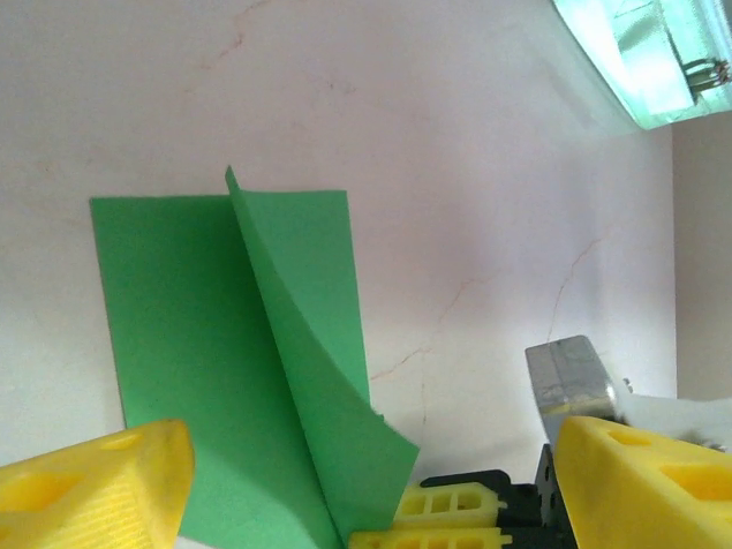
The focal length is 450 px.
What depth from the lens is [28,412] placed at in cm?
12.4

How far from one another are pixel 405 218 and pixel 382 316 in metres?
0.051

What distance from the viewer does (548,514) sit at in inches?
6.75

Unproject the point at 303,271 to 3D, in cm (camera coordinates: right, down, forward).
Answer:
(-2.5, -0.1, 18.5)

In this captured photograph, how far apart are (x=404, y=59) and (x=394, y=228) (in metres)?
0.088

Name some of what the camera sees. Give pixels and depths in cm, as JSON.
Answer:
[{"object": "paper", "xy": [193, 343], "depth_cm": 15.4}, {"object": "mint case", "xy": [631, 49], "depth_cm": 36.3}]

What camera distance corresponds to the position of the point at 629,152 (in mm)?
443

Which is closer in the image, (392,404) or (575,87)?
(392,404)

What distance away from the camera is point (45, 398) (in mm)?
126

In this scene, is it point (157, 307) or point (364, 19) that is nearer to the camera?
point (157, 307)

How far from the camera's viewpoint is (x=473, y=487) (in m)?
0.189

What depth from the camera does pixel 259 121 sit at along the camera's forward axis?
0.175 m

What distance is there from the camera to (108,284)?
138 millimetres

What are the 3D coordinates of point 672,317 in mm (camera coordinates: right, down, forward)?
(351, 49, 513)

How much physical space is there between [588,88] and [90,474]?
1.426 ft

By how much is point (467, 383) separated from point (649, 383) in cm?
30.6

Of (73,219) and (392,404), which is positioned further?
(392,404)

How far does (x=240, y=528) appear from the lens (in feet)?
0.534
